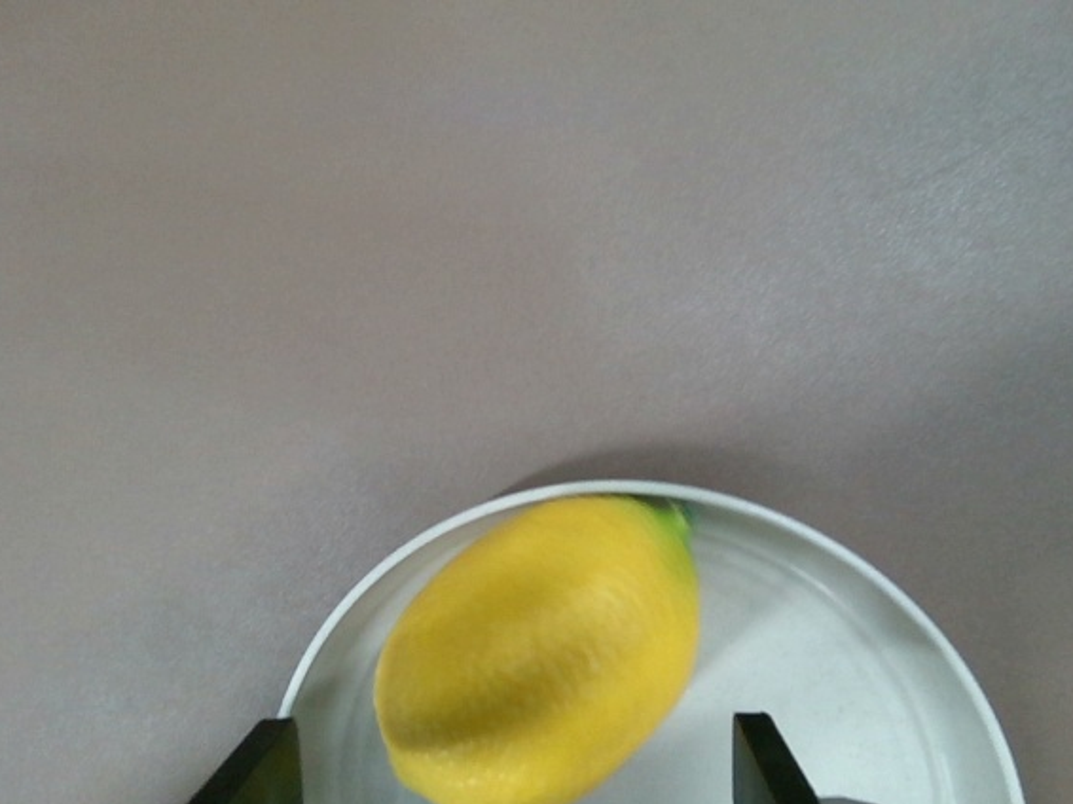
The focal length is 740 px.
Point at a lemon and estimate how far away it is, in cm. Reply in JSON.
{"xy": [539, 658], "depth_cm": 14.2}
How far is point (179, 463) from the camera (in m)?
0.22
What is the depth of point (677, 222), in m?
0.20
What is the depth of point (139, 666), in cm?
23.1
